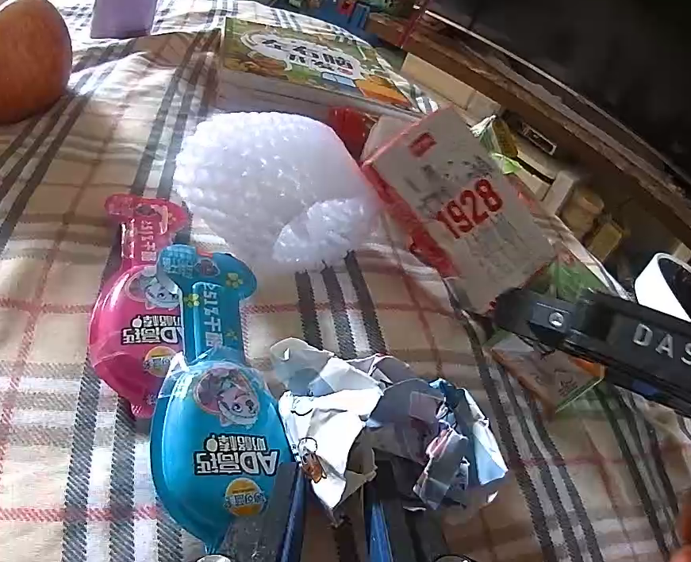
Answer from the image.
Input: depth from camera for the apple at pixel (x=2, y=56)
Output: 8.1 inches
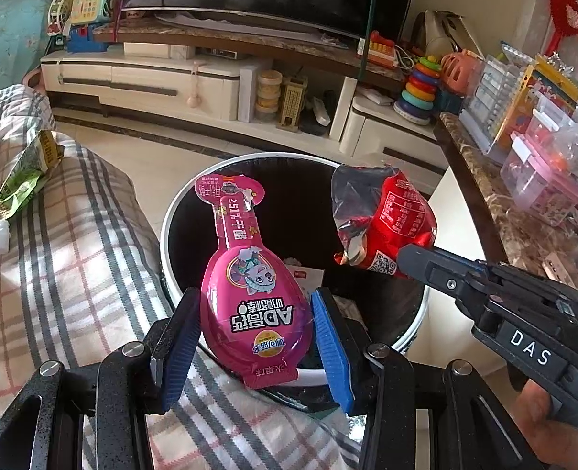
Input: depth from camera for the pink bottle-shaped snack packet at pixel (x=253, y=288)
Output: 4.4 inches
